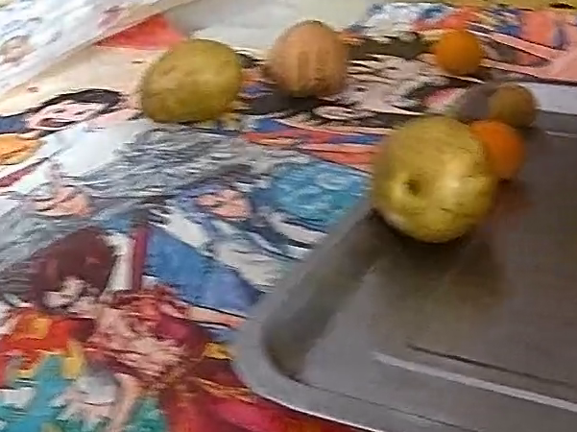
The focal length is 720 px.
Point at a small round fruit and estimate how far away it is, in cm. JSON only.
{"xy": [431, 175], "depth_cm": 27.3}
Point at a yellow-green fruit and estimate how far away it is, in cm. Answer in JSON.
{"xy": [197, 80], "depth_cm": 42.8}
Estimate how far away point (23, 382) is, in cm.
25.9
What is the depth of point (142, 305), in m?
0.294
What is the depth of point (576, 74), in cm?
45.2
